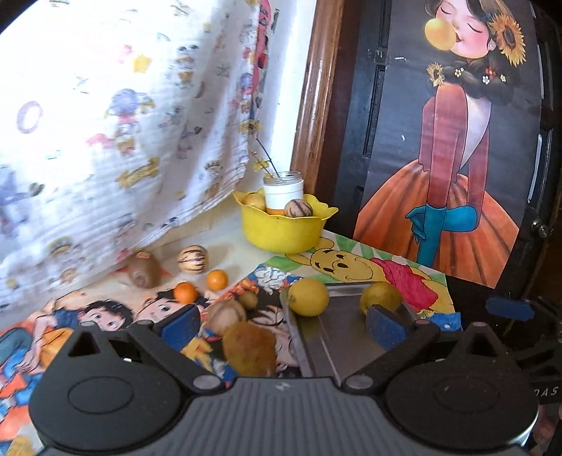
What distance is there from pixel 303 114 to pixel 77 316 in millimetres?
627

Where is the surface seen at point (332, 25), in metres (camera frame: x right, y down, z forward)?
(0.124, -0.560, 0.484)

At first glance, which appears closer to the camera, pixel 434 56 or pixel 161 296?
pixel 161 296

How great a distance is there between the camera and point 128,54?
8.05 inches

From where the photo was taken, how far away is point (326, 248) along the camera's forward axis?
0.60m

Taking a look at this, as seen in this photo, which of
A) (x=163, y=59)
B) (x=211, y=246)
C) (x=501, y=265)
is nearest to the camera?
(x=163, y=59)

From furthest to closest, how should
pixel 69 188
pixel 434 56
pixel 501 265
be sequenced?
1. pixel 501 265
2. pixel 434 56
3. pixel 69 188

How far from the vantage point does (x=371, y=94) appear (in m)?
0.70

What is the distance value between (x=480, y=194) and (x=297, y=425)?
0.90m

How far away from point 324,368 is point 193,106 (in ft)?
1.40

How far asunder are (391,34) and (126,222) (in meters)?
0.92

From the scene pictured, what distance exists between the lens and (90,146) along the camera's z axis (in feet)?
0.70

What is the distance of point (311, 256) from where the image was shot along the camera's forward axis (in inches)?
21.94

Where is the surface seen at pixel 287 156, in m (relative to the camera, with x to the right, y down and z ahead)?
(0.010, -0.227, 0.654)

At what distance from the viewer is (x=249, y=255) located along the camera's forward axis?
51.0cm

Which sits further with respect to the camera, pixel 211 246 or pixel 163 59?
pixel 211 246

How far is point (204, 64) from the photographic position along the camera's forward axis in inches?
12.50

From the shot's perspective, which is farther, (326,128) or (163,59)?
(326,128)

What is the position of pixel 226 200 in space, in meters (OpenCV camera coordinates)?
(-0.126, -0.096, 0.559)

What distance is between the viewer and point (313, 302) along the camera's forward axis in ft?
1.11

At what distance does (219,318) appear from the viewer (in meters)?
0.28

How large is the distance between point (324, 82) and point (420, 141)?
0.36m

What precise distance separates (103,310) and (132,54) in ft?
1.08
